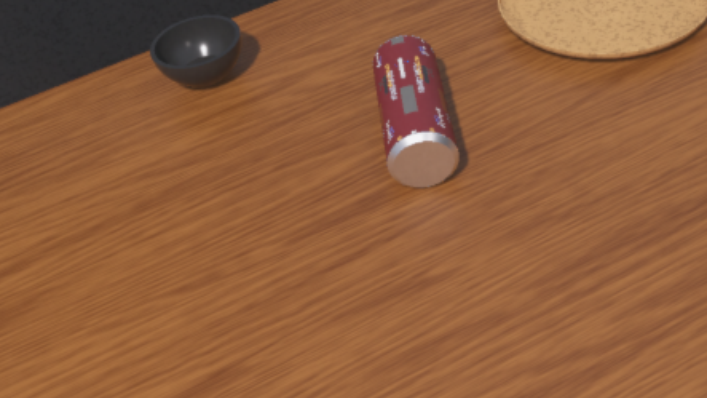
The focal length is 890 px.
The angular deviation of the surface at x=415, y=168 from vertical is 0 deg.
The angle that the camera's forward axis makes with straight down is 47 deg.
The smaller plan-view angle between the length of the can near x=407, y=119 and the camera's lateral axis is 86 deg.
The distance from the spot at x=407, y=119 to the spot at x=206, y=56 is 26.4 cm.
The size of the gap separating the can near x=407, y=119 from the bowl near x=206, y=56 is 12.7 cm.
